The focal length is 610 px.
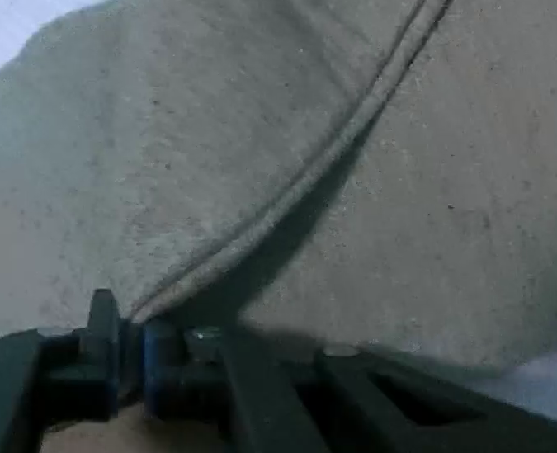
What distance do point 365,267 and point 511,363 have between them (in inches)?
1.45

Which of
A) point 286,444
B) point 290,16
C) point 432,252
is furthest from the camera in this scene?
point 290,16

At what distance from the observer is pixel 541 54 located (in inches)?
5.03

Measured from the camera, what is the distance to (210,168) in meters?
0.13

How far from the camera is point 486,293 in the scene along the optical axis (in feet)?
0.38

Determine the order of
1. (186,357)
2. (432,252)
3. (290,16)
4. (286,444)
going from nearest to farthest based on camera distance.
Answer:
(286,444) → (186,357) → (432,252) → (290,16)

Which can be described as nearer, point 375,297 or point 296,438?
point 296,438

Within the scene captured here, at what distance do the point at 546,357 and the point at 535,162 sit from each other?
1.52 inches

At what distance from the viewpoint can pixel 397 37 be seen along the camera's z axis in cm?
14.1

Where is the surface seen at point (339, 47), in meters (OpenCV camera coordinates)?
(0.016, -0.042, 0.144)

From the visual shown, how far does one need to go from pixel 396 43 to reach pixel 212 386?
91 millimetres

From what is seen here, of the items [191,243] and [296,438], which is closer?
[296,438]

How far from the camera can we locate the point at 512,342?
0.12 metres

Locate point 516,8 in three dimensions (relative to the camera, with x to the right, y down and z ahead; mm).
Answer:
(59, -49, 134)

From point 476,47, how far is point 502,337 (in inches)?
2.55

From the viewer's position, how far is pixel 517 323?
118 millimetres

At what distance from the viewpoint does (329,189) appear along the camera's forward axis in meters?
0.14

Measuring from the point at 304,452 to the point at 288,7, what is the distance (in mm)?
111

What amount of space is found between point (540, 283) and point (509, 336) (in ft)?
0.04

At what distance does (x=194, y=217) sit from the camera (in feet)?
0.43

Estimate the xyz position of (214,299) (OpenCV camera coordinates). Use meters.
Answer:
(-0.014, 0.016, 0.135)

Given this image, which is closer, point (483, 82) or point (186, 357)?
point (186, 357)

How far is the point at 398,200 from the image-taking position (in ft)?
0.43
